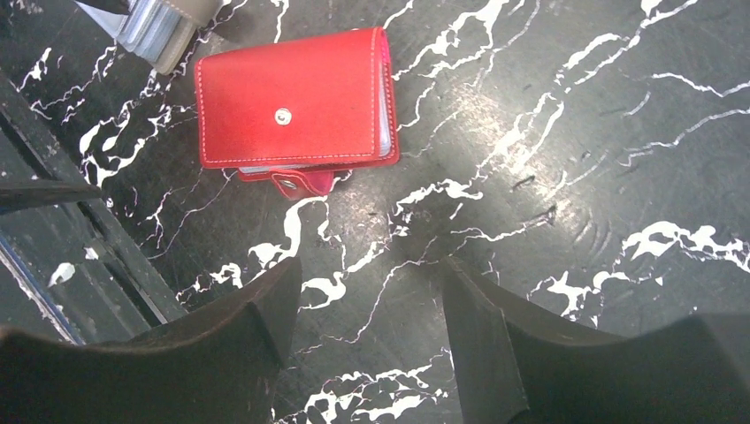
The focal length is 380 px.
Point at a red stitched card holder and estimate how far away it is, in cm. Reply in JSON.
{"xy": [298, 103], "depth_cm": 20.0}
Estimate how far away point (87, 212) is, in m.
0.28
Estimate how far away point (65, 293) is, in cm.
29.8
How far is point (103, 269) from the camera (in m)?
0.29
